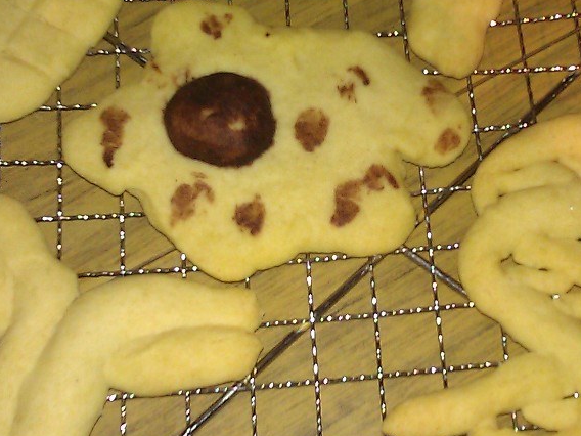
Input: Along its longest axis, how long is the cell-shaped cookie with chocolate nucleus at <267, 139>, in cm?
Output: I'd put the cell-shaped cookie with chocolate nucleus at <267, 139> at 13.8 centimetres.
